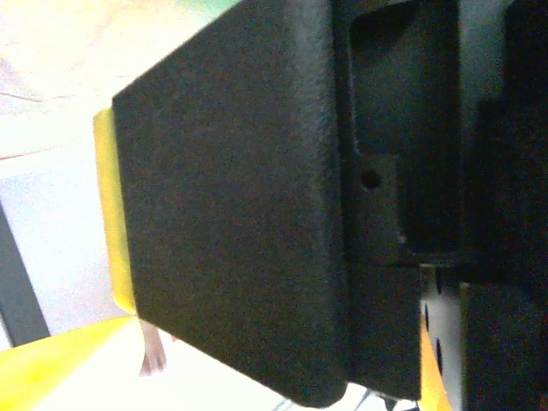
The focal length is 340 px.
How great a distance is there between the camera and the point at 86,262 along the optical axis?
13.9cm

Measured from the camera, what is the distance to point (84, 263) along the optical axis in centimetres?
13.8

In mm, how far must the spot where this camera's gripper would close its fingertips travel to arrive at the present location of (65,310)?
91

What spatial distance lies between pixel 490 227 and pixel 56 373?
0.078 m

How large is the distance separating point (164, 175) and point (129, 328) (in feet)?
0.176

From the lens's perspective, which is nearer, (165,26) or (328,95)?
(328,95)

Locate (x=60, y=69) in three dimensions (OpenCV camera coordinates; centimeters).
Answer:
(-9.1, -6.0, 14.5)

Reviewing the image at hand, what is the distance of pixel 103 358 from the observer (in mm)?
73

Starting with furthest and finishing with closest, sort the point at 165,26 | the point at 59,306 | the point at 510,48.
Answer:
the point at 165,26 > the point at 59,306 > the point at 510,48

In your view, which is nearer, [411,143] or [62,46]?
[411,143]

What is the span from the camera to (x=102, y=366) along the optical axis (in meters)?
0.072

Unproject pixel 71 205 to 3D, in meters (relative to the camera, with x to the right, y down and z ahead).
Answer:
(-0.084, -0.001, 0.141)

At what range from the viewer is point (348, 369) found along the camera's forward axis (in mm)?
50

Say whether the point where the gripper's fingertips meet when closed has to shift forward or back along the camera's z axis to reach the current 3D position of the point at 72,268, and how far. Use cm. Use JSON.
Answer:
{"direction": "forward", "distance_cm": 4.2}

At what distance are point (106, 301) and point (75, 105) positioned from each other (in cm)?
8.8

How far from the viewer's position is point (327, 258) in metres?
0.045

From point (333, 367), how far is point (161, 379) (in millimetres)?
153

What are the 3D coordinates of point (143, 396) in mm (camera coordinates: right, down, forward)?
(-61, 93, 163)

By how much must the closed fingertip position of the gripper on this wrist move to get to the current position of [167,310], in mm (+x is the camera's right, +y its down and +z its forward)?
(-18, -18, -38)

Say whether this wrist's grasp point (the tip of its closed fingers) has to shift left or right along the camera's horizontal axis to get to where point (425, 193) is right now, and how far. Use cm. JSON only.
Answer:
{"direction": "right", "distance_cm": 2.1}

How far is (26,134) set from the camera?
0.443ft

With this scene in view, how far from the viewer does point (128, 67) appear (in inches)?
6.54

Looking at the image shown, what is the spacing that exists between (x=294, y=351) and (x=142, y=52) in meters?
0.174

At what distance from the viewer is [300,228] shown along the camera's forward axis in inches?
1.78

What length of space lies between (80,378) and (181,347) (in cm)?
12.3

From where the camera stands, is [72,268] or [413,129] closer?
[413,129]

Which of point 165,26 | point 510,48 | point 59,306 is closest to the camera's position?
point 510,48
